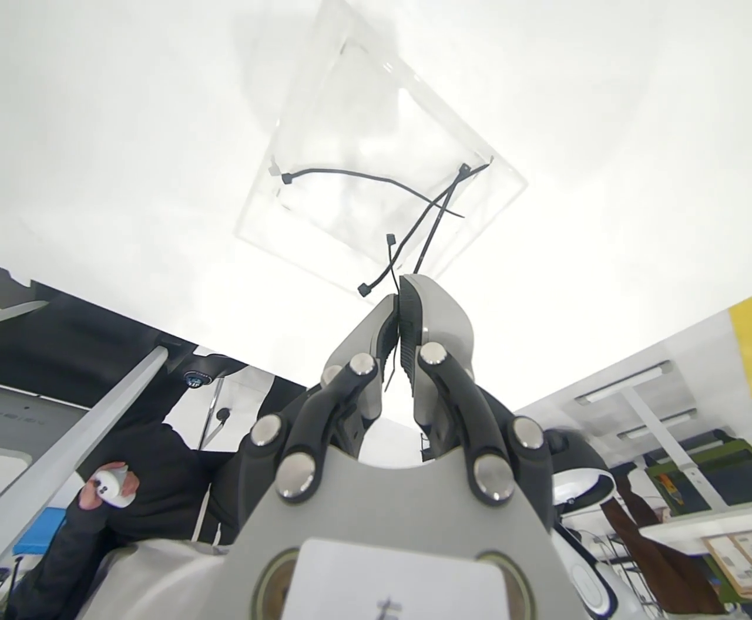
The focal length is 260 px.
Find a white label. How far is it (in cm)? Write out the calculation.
Location: (338, 580)
Edges: (292, 579), (503, 579)
Size in the image = 503 − 292 = 211 px
Physical size ≈ 3.4 cm
Depth = focal length × physical size / size in the image = 260 × 3.4 / 211 = 4.2 cm
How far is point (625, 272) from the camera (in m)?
0.19
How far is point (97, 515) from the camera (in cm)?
57.9
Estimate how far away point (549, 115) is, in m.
0.13
